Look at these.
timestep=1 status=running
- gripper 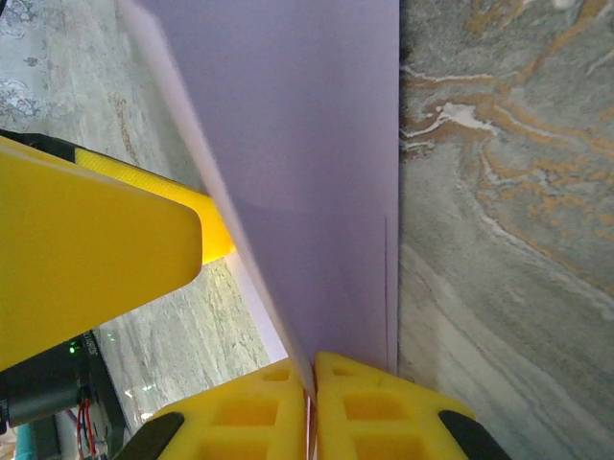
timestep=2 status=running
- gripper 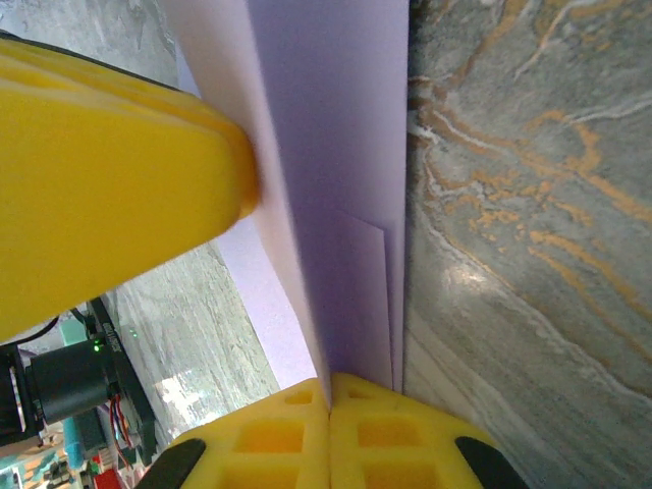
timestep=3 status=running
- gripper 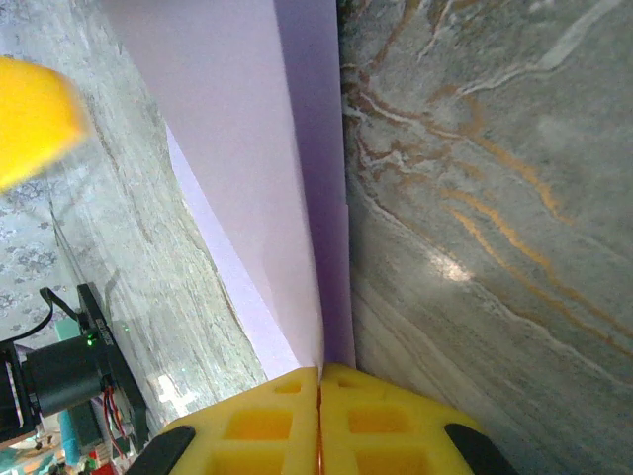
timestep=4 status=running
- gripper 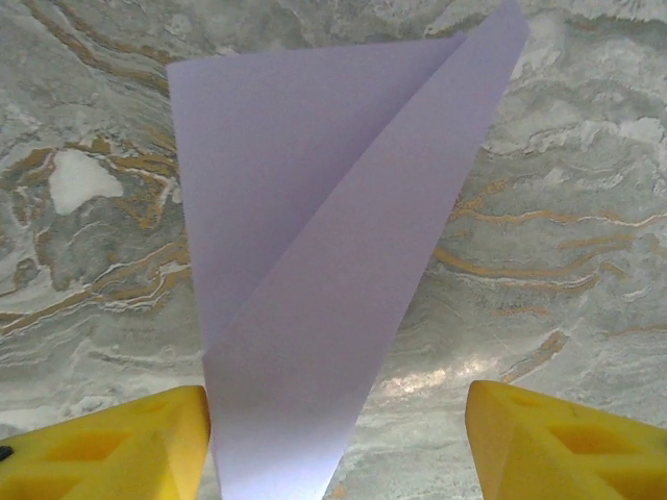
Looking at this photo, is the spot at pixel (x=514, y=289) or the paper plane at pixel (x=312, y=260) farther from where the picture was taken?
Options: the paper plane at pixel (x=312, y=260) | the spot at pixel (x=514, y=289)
the spot at pixel (x=514, y=289)
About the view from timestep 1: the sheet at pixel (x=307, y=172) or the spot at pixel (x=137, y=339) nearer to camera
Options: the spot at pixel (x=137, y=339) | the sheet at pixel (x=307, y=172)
the sheet at pixel (x=307, y=172)
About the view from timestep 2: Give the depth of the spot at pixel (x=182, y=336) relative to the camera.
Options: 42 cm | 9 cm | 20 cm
20 cm
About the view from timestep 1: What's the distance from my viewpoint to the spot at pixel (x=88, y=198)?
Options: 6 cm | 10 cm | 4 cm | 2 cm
6 cm
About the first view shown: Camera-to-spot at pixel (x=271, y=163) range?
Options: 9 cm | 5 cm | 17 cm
9 cm
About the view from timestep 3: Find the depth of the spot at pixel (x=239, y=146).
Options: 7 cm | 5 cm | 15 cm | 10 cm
10 cm
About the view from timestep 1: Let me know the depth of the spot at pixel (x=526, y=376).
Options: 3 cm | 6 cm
6 cm
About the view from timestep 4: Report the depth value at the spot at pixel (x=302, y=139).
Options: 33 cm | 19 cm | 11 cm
11 cm
